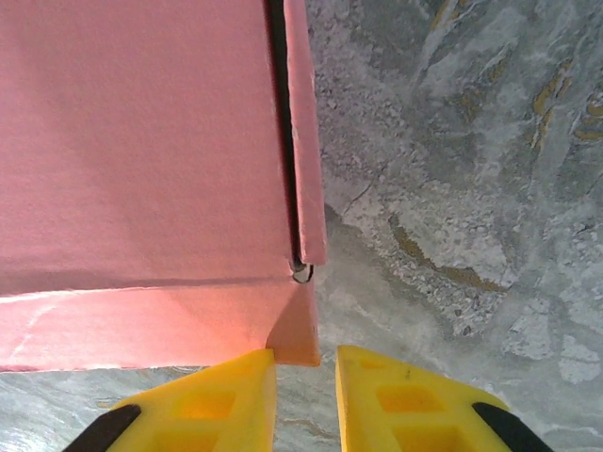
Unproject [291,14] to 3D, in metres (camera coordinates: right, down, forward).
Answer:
(-0.002, -0.044, 0.076)

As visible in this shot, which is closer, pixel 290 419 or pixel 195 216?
pixel 195 216

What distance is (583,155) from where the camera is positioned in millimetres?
93

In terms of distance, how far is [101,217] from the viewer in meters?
0.09

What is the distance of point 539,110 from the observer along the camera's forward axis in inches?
3.58

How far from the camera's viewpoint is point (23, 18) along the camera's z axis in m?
0.08

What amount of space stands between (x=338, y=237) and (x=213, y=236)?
3.7 centimetres

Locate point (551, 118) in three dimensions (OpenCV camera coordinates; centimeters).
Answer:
(6.2, -2.7, 9.1)

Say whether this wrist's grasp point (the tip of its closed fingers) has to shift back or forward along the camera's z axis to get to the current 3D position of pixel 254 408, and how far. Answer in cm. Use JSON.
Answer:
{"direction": "back", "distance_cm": 3.0}

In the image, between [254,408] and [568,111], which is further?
[568,111]

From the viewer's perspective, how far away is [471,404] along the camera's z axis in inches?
2.47

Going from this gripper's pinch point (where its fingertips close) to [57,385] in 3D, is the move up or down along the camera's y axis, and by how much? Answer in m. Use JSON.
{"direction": "down", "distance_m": 0.023}

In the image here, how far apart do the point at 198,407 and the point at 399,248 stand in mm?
65

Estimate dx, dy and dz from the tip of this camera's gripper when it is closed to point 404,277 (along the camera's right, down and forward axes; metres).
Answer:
(0.029, -0.021, 0.014)

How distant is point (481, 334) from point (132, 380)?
0.12 m

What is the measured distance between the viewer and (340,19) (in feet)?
0.29

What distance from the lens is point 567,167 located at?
0.09 meters

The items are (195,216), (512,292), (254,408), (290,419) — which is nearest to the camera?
(254,408)

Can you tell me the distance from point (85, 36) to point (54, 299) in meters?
0.06

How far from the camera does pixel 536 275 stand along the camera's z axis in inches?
4.05

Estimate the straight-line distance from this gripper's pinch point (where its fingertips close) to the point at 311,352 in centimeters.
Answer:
0.3

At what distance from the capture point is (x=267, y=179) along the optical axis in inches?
3.21

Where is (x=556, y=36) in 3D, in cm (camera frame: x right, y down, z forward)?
(6.0, -4.5, 8.6)

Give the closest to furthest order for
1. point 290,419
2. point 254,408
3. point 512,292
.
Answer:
point 254,408, point 512,292, point 290,419

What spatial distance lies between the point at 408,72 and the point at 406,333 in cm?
7.5

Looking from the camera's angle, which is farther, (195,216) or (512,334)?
(512,334)

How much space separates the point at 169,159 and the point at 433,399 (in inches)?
2.88
